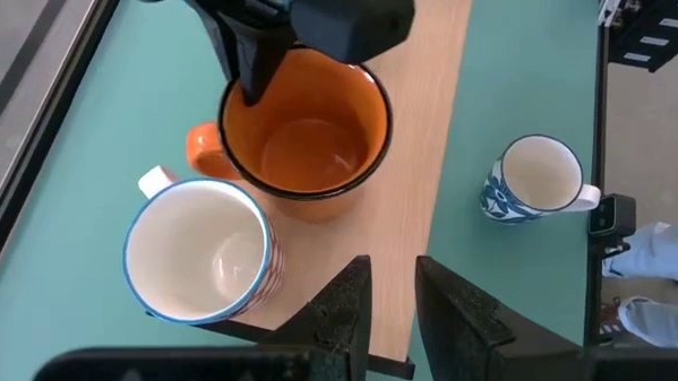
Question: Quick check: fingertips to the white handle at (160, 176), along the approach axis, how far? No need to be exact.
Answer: 13cm

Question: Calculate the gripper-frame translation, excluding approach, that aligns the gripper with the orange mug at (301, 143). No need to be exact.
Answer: left 6cm, up 0cm

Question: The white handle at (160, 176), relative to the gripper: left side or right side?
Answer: left

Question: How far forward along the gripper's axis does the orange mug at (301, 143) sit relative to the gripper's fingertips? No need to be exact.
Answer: 20cm

